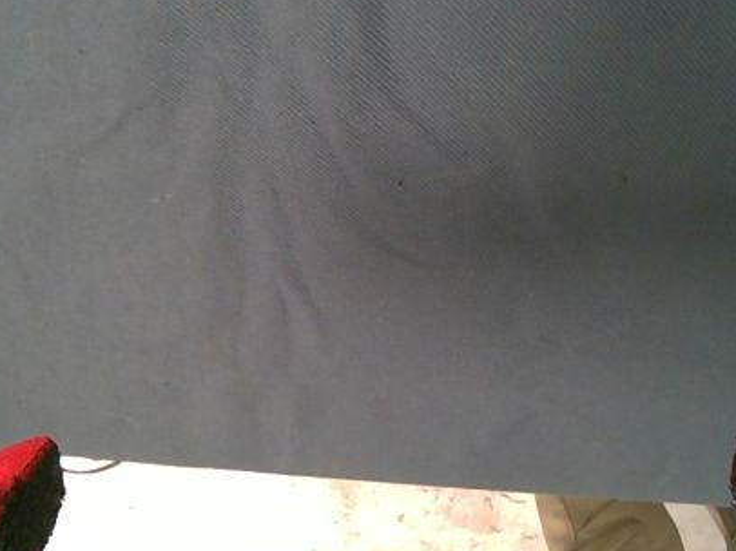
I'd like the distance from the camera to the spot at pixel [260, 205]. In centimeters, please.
20.6 cm from the camera.
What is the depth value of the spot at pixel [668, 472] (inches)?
Approximately 10.8 in.
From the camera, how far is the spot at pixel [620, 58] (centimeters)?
I'd say 18.4 cm.
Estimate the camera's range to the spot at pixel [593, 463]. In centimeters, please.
Roughly 27.0 cm.
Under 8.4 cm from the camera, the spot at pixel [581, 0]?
No
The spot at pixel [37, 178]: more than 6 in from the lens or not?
Yes
